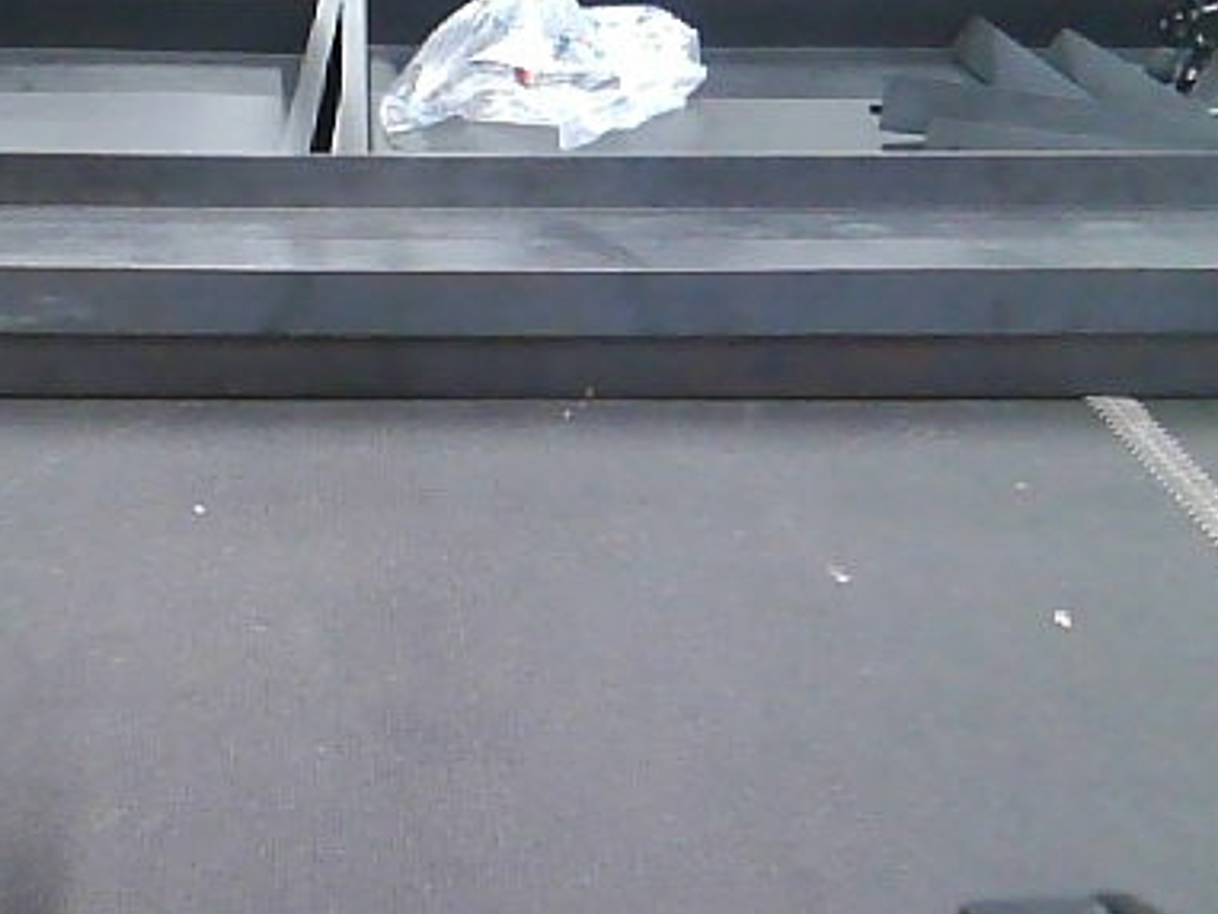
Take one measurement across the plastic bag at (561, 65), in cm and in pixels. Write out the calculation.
Actual span ~ 27.7 cm
Opposite edges: (418, 52), (702, 78)
Span in pixels = sqrt((702 - 418)**2 + (78 - 52)**2) = 285 px
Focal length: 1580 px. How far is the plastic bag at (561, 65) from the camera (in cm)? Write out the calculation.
Distance = focal length * actual span / span in pixels = 1580 * 27.7 / 285 = 153.6 cm
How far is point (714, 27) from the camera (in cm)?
173.0
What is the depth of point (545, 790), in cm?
60.6
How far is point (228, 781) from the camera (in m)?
0.610
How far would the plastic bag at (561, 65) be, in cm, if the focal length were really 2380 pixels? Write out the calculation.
Distance = focal length * actual span / span in pixels = 2380 * 27.7 / 285 = 231.3 cm
